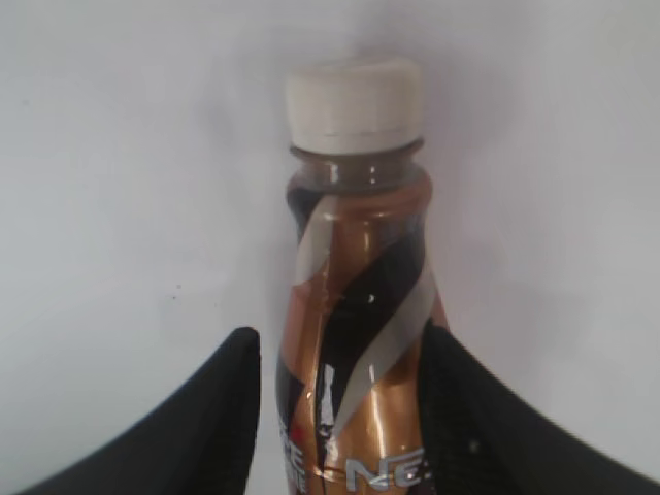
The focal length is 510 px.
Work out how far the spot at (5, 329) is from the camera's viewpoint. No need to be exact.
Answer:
7 in
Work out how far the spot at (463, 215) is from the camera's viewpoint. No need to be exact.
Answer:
6 in
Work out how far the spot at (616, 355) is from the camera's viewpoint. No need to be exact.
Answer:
7 in
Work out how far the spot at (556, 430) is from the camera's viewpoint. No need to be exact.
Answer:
3 in
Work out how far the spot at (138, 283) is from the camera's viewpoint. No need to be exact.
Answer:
7 in
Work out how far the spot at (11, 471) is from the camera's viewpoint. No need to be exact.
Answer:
9 in
